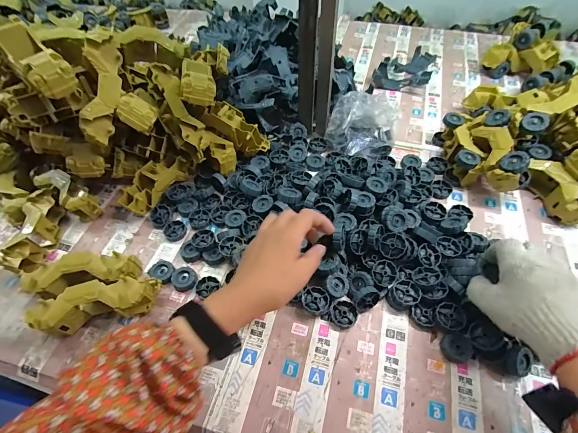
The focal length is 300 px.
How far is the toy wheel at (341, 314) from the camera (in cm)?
43.8
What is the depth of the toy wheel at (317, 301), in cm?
44.3
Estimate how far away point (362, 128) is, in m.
0.560
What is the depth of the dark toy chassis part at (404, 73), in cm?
76.9
